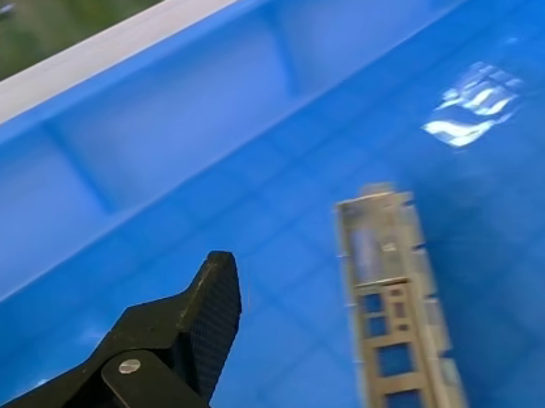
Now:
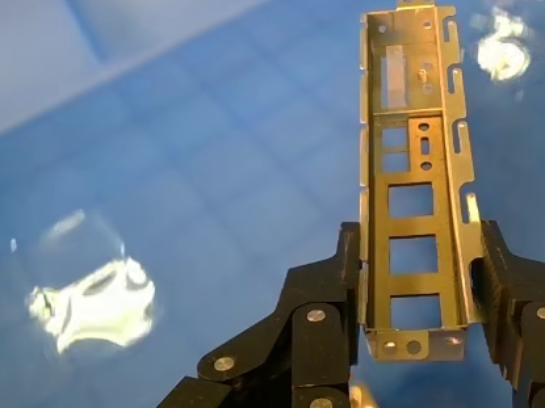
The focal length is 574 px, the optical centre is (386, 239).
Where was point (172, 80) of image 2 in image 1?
[168, 224]
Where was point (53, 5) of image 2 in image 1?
[63, 176]
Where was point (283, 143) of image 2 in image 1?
[270, 277]
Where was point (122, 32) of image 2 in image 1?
[122, 187]
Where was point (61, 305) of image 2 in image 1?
out of view
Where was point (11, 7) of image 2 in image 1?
[28, 183]
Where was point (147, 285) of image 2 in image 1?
out of view
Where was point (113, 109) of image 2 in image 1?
[118, 255]
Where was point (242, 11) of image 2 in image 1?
[224, 154]
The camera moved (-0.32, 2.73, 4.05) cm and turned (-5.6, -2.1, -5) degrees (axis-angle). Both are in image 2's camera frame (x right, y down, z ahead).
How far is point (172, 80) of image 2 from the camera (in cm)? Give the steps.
In image 1: (168, 224)
Lens distortion: small
With the camera's turn undone = (168, 224) rotated by (5.6, 2.1, 5) degrees = (194, 150)
Parallax in y = 150 − 80 = 70 px
Pixels from centre = 150 − 239 = -89 px
Depth = (focal length × move down − pixels from centre × move ahead) ÷ parallax = (574 × 2.73 − (-89) × 4.05) ÷ 70 = (1567.02 − (-360.45)) ÷ 70 = 1927.47 ÷ 70 = 27.5 cm
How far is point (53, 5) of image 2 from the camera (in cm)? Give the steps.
In image 1: (63, 176)
Lens distortion: small
With the camera's turn undone = (63, 176) rotated by (5.6, 2.1, 5) degrees = (94, 93)
Parallax in y = 93 − 5 = 88 px
Pixels from centre = 93 − 239 = -146 px
Depth = (focal length × move down − pixels from centre × move ahead) ÷ parallax = (574 × 2.73 − (-146) × 4.05) ÷ 88 = (1567.02 − (-591.3)) ÷ 88 = 2158.32 ÷ 88 = 24.5 cm
